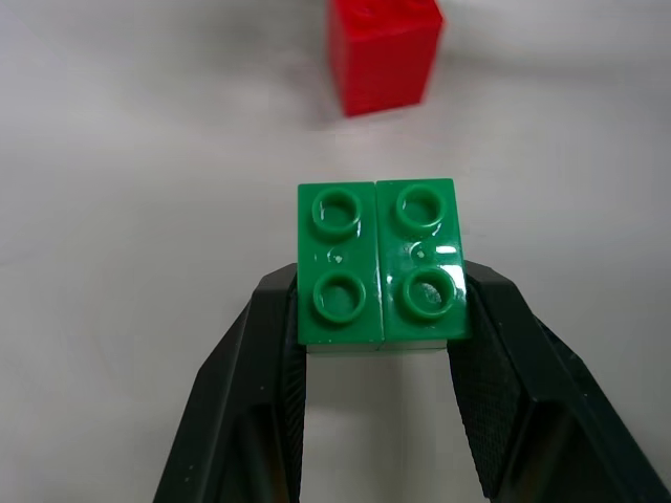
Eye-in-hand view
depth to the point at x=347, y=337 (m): 0.076
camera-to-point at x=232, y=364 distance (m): 0.067
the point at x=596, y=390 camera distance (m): 0.062
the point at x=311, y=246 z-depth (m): 0.083
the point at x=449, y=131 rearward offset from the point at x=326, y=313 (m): 0.072
